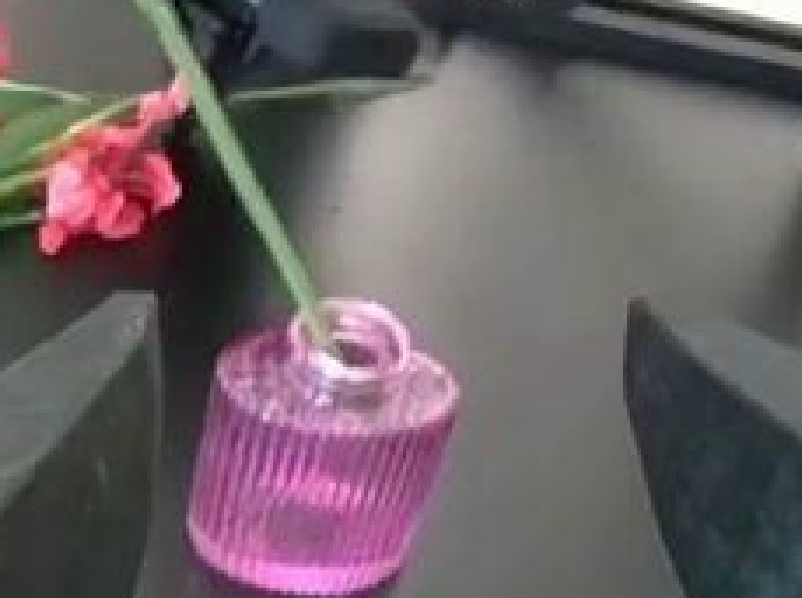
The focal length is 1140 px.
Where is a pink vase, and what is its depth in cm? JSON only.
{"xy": [323, 456], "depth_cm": 30.3}
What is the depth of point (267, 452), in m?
0.31
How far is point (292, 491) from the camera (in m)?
0.31
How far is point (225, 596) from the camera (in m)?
0.33
